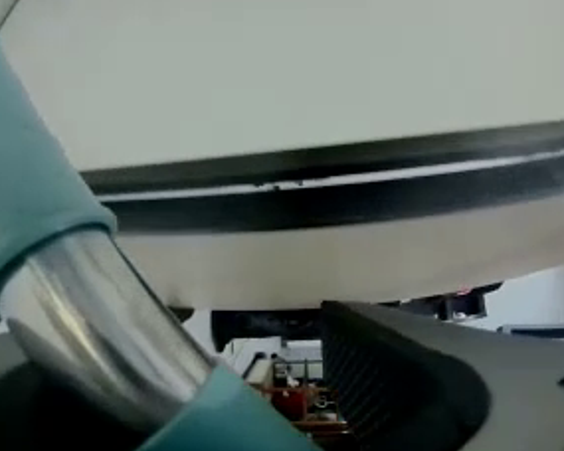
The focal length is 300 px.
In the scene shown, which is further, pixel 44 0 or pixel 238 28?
pixel 44 0

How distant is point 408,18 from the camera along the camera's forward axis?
0.700ft

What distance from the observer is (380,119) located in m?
0.198

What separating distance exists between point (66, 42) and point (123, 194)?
22.6cm

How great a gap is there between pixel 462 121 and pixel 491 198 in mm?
70

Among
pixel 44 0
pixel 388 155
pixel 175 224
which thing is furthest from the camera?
pixel 44 0

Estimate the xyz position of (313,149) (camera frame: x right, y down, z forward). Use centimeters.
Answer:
(2.2, -5.1, 20.0)

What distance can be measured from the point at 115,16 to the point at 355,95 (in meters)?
0.291

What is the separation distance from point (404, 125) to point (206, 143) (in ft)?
0.469

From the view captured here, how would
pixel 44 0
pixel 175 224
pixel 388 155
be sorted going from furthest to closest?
pixel 44 0 → pixel 175 224 → pixel 388 155

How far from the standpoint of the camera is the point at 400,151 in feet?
0.652

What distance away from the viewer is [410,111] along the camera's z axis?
197 mm

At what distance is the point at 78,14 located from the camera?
0.878ft

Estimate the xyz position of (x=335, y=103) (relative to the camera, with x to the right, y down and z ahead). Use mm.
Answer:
(41, -87, 204)

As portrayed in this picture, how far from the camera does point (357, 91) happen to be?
204 millimetres

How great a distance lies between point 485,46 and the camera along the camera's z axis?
0.660 ft

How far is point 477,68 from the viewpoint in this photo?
0.650 ft

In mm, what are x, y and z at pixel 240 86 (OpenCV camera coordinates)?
(-32, -109, 215)

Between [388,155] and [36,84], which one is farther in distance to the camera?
[36,84]

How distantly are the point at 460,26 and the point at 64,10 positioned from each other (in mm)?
486

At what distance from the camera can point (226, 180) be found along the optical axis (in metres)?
0.216

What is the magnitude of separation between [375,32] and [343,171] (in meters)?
0.126

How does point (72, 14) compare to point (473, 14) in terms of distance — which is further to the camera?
point (72, 14)
